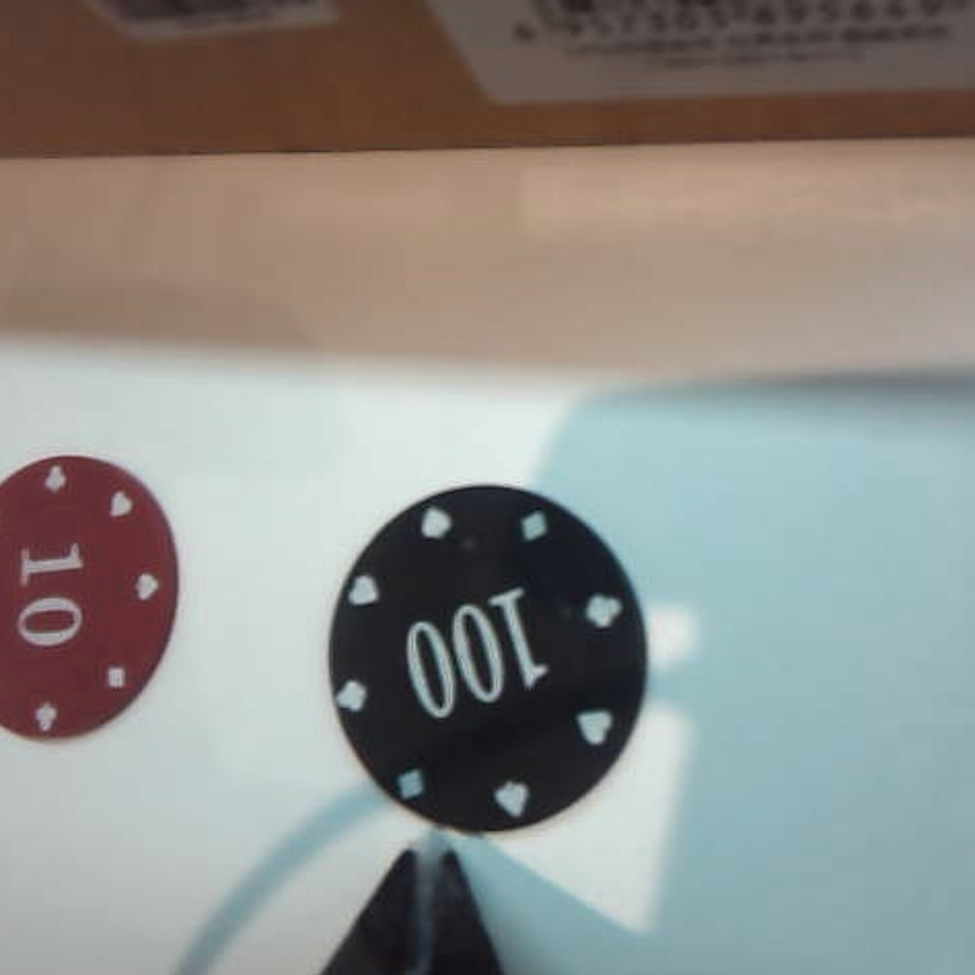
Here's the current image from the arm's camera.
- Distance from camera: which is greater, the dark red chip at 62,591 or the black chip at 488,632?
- The dark red chip
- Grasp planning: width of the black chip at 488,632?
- 39 millimeters
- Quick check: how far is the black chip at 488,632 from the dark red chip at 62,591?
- 64 millimeters
